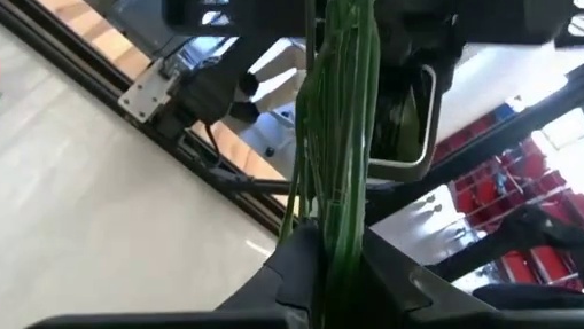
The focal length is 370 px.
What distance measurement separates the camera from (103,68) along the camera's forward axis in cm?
59.3

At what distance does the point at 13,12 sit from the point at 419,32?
59.0 cm

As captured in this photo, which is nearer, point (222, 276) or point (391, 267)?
point (391, 267)

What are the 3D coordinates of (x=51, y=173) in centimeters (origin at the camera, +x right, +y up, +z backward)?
(-29.0, -1.1, -44.9)

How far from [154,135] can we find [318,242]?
0.572 metres

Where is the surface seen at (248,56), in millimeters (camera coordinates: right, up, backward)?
(-62, 155, -539)

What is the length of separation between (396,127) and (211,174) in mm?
524

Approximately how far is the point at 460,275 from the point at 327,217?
2.660 ft

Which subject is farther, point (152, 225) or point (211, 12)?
point (152, 225)

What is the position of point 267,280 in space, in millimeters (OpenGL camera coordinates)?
(-4, -22, -69)

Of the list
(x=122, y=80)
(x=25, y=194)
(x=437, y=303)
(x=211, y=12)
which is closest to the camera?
(x=437, y=303)

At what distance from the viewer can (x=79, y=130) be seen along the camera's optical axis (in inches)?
20.23

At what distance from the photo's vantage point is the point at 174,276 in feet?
1.661

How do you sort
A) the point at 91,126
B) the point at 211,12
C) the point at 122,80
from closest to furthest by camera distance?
the point at 211,12, the point at 91,126, the point at 122,80

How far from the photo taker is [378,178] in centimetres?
16.8

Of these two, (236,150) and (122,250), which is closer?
(122,250)

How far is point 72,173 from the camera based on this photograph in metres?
0.471

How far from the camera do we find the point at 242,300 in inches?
2.40

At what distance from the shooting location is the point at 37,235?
0.400 meters

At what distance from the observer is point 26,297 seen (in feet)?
1.187

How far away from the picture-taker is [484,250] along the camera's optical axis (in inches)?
30.16

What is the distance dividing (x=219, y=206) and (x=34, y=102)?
1.019 ft

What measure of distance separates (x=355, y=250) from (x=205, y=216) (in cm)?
55.9
